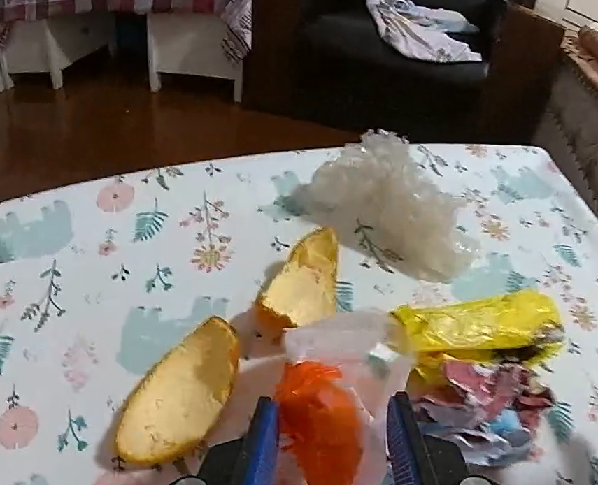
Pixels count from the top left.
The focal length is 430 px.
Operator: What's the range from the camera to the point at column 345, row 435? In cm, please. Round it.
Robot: 11 cm.
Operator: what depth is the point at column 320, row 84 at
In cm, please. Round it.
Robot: 128 cm.
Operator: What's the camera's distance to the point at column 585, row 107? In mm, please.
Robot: 835 mm.
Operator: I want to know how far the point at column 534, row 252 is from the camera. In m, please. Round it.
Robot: 0.26 m.
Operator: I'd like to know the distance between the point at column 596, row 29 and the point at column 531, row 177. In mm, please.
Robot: 1144 mm.
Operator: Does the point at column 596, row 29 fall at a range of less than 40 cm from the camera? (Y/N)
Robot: N.
